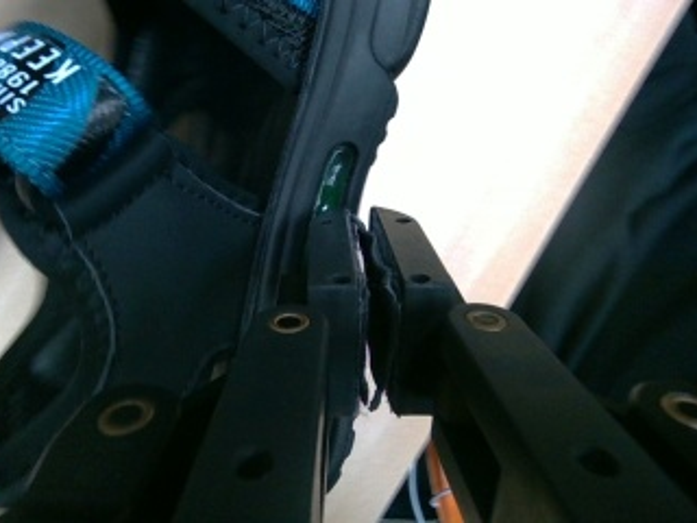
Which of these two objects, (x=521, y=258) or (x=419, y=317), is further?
(x=521, y=258)

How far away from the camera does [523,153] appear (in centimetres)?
21.1

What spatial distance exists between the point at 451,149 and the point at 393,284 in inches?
4.78

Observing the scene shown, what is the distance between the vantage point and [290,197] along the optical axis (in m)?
0.11

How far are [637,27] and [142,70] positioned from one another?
22.1cm

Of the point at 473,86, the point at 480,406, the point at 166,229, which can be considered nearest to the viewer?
the point at 480,406

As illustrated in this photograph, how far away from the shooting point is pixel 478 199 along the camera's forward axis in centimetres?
20.5

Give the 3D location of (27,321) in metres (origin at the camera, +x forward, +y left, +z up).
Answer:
(0.145, 0.103, -0.019)

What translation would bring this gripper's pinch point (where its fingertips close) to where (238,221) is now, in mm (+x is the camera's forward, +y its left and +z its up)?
(0, 25, 5)

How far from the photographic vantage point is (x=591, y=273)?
25.1 cm

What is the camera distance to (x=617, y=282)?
256 mm

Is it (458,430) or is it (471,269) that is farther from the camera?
(471,269)

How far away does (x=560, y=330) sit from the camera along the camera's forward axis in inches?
9.62

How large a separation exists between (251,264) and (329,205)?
2.4 cm

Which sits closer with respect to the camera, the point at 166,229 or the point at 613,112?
the point at 166,229

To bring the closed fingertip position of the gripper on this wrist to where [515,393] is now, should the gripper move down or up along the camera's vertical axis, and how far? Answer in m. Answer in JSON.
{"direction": "down", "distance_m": 0.022}

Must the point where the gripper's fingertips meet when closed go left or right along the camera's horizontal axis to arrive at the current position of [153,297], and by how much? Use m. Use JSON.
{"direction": "left", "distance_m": 0.044}

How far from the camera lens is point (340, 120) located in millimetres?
107

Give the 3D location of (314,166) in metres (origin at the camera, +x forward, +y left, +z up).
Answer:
(0.109, 0.008, 0.022)

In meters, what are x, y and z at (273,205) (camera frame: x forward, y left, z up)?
(0.107, 0.017, 0.013)

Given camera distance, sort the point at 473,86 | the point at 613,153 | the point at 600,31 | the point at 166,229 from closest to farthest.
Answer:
the point at 166,229, the point at 473,86, the point at 600,31, the point at 613,153

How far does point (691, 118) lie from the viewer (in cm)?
29.1

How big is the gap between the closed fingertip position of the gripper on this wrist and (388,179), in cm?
8.6

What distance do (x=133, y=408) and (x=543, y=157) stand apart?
20.3 centimetres

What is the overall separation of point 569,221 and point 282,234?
183 millimetres

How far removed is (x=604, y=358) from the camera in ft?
0.82

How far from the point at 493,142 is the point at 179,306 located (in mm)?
152
